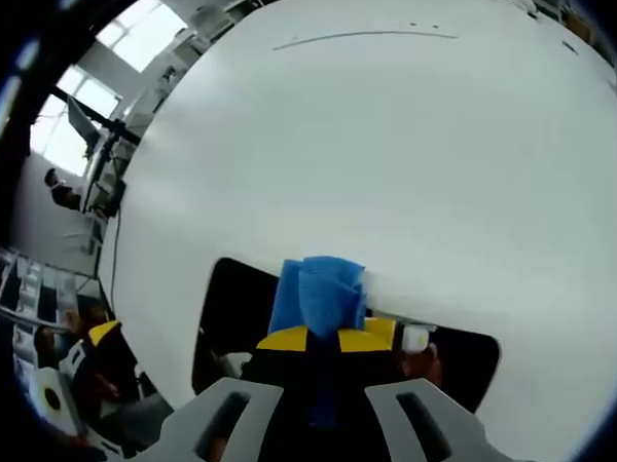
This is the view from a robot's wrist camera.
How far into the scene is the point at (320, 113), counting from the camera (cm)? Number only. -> 19
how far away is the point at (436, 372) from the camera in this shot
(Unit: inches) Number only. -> 4
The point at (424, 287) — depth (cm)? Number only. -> 12
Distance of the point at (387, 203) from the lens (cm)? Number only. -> 14
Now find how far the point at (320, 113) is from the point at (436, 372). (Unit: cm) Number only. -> 23
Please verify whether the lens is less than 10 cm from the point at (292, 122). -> No
